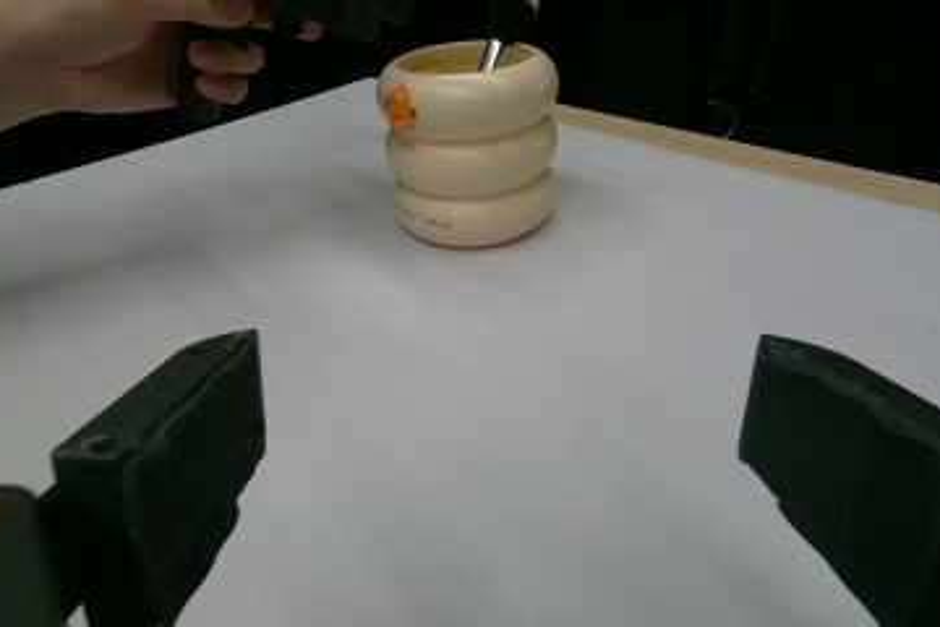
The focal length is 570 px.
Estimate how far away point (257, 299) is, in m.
0.319
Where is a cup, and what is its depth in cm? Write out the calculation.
Pixel: (471, 142)
Endpoints: (387, 144), (554, 144)
Size in the image = 554 − 387 = 167 px
True size ≈ 9.5 cm
Depth = focal length × true size ÷ size in the image = 570 × 9.5 ÷ 167 = 32.4 cm
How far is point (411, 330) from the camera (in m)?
0.282
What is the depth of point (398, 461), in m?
0.217
